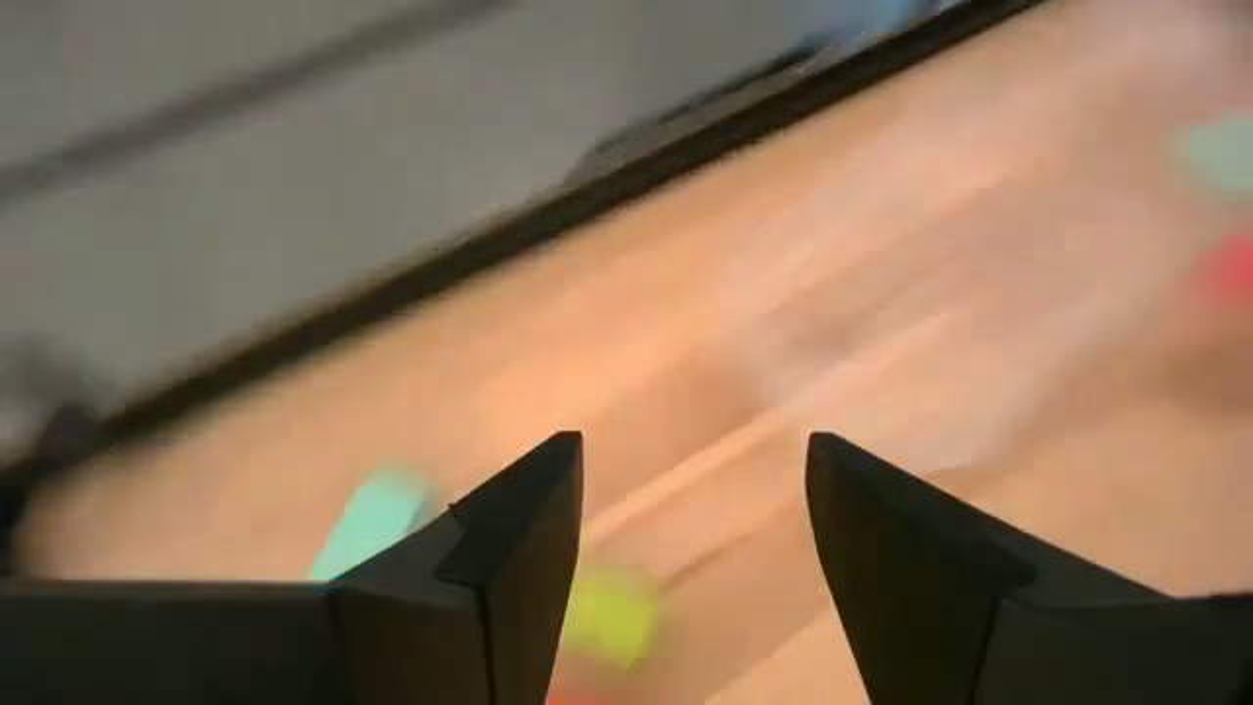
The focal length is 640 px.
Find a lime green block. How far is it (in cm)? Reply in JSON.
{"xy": [615, 608], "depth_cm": 28.7}
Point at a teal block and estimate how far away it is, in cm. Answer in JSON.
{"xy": [1216, 143], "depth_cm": 41.0}
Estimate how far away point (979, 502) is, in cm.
31.5
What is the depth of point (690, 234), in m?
0.367
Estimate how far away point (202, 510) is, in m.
0.295
